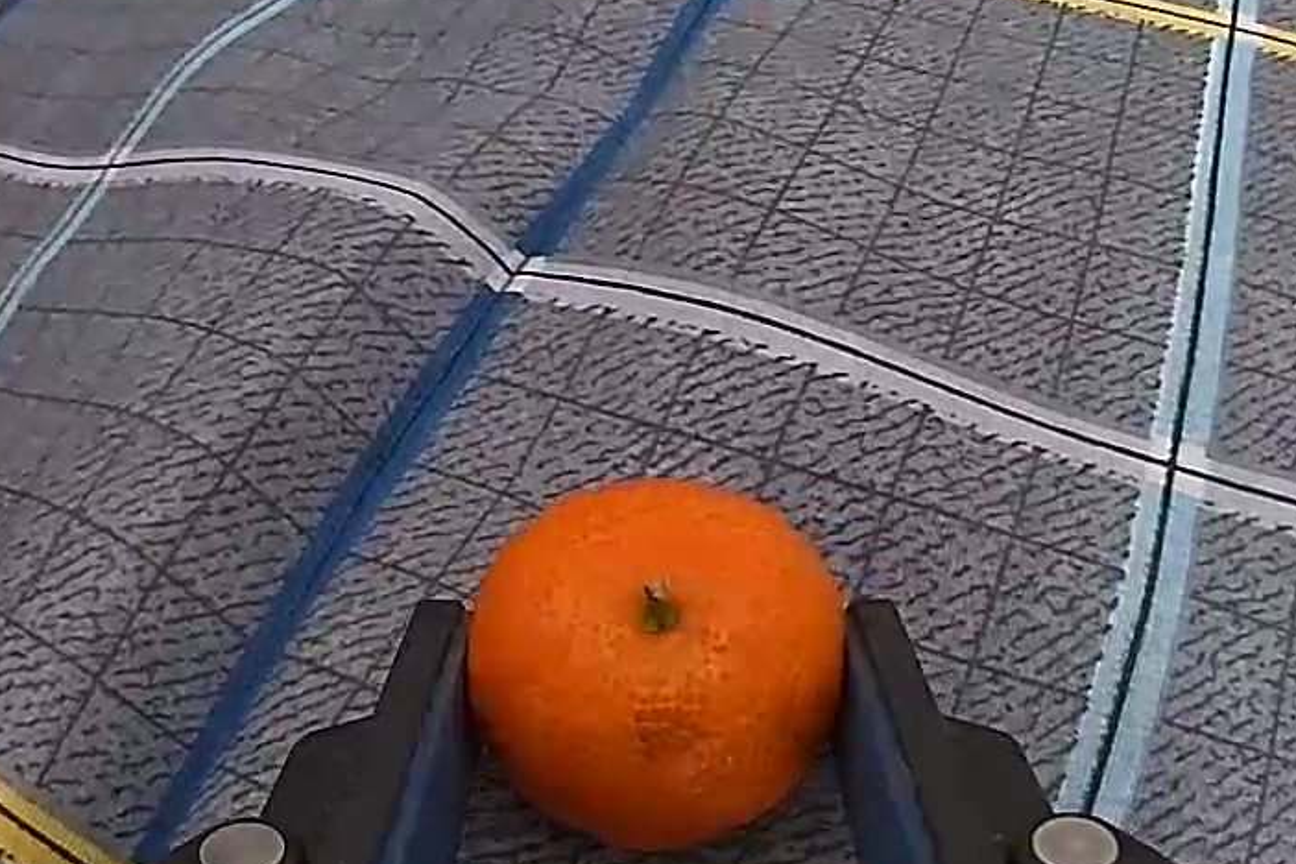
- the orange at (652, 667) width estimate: 4 cm
